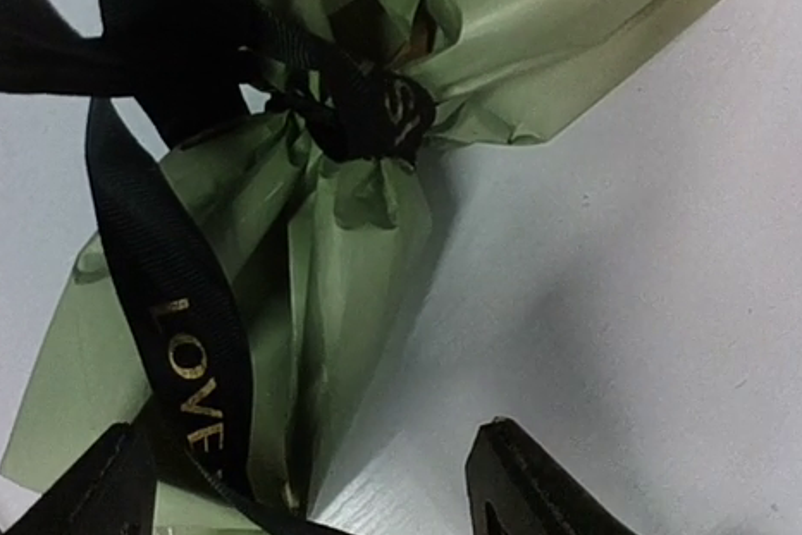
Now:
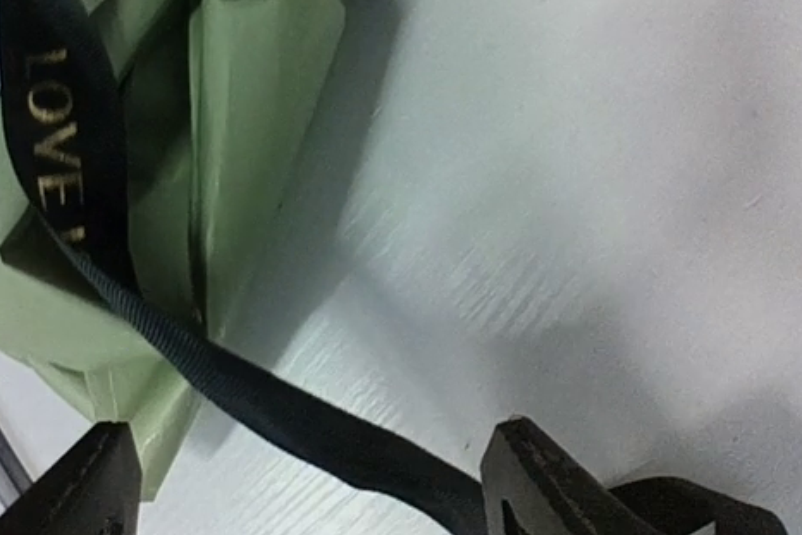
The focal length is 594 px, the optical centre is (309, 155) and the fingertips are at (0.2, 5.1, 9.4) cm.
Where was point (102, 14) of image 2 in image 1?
[214, 224]
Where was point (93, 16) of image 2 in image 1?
[205, 230]
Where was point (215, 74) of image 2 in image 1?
[332, 298]
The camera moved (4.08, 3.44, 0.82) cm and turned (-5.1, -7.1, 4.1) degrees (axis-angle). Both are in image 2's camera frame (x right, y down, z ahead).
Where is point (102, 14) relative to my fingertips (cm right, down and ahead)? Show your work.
Same point in image 1: (214, 224)
Lens distortion: small
Corrected for the turn = (214, 224) rotated by (5.1, 7.1, -4.1) degrees = (292, 174)
Shift in x = 292 - 102 = 190 px
Pixels from centre = 292 - 309 = -17 px
Depth = (focal length * move right - pixels from centre * move ahead) / shift = (594 * 4.08 - (-17) * 0.82) / 190 = (2423.52 - (-13.94)) / 190 = 2437.46 / 190 = 12.8 cm
Right of the camera ~ -4.7 cm
Down from the camera ~ -3.2 cm
From the fingertips = (right, down, depth) - fingertips = (-4.7, -3.2, 12.8) - (0.2, 5.1, 9.4) = (-4.9, -8.3, 3.4) cm
Between the fingers? no
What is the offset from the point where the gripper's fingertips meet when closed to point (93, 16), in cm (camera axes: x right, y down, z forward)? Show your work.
Same point in image 1: (205, 230)
Lens distortion: large, but it has little effect on this depth
Corrected for the turn = (205, 230) rotated by (5.1, 7.1, -4.1) degrees = (284, 181)
Shift in x = 284 - 93 = 191 px
Pixels from centre = 284 - 309 = -25 px
Depth = (focal length * move right - pixels from centre * move ahead) / shift = (594 * 4.08 - (-25) * 0.82) / 191 = (2423.52 - (-20.5)) / 191 = 2444.02 / 191 = 12.8 cm
Right of the camera ~ -5.0 cm
Down from the camera ~ -3.2 cm
From the fingertips = (right, down, depth) - fingertips = (-5.0, -3.2, 12.8) - (0.2, 5.1, 9.4) = (-5.2, -8.3, 3.4) cm
Between the fingers? no
